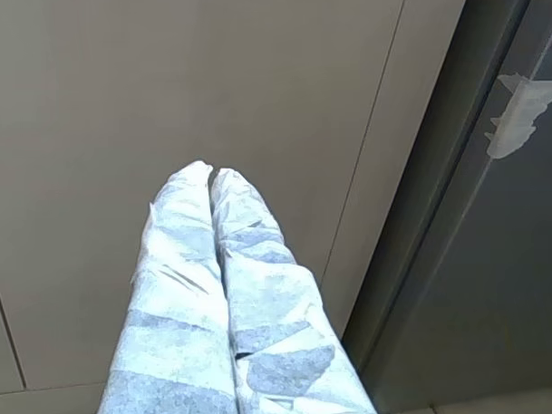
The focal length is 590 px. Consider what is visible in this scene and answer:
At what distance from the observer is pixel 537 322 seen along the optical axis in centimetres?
100.6

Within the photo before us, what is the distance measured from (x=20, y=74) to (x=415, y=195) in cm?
51.9

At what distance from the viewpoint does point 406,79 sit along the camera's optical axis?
700 mm

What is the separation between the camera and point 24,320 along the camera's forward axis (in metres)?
0.79

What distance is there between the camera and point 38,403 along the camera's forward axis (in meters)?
0.96

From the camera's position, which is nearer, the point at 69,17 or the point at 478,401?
the point at 69,17

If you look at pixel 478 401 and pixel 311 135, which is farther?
pixel 478 401

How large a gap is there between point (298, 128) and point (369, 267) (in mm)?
341

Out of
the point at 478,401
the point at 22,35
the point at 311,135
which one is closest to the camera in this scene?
the point at 22,35

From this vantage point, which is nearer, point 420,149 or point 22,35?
point 22,35

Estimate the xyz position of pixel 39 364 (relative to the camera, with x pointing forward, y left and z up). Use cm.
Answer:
(87.6, 37.3, -25.0)

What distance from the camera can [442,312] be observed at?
2.990 feet

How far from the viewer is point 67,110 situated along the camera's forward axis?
0.58 meters

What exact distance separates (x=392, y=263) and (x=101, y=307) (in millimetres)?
425

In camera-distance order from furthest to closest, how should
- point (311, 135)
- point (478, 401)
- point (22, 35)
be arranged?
point (478, 401), point (311, 135), point (22, 35)

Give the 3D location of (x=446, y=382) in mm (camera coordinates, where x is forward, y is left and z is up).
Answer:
(1097, -288, -307)

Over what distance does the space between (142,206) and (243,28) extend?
238 mm

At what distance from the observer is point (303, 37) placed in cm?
61.6

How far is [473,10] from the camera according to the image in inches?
26.47

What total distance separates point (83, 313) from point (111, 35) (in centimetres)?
44.1

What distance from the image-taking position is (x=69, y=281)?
2.488 ft

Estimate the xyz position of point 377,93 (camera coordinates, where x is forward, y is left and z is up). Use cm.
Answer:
(70.1, -10.9, 12.8)

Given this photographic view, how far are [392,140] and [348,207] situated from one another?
111 mm
